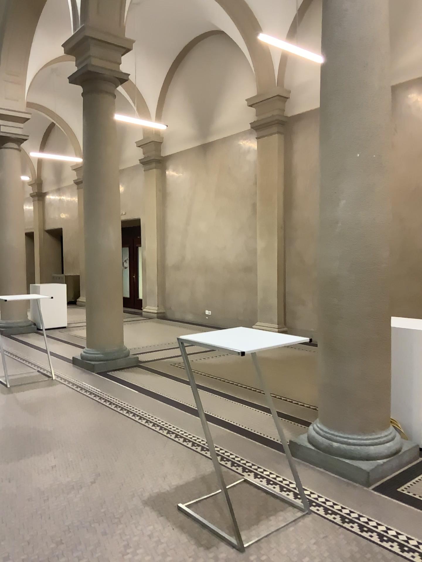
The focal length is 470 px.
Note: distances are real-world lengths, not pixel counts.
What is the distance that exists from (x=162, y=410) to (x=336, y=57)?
3.57 metres

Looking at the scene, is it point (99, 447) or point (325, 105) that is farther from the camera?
point (99, 447)

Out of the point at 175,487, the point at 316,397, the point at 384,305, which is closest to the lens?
the point at 175,487

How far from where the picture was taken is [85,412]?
472 centimetres

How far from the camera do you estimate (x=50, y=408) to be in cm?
482

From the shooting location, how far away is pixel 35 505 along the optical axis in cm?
302

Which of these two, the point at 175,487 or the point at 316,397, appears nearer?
the point at 175,487

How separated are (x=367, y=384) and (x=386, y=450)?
1.60 ft

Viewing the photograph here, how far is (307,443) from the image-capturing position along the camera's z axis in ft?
11.9

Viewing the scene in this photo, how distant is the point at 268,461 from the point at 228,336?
51.6 inches

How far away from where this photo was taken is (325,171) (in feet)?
11.6

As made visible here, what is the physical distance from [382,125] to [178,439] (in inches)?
119

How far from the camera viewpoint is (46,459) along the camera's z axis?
369 cm

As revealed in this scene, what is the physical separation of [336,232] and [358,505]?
184cm

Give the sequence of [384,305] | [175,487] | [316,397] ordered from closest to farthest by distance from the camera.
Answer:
1. [175,487]
2. [384,305]
3. [316,397]

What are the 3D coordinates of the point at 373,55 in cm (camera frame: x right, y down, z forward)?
(116, -157, 333)

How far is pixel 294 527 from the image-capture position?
2740mm

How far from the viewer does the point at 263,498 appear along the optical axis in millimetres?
3029

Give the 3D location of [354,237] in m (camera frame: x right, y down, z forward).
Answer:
(1.04, -0.27, 3.38)

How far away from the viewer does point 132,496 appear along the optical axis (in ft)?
10.2

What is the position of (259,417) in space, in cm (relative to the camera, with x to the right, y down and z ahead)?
(48, 140, 459)

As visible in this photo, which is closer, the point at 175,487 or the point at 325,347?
the point at 175,487

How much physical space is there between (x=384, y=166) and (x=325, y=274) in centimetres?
90
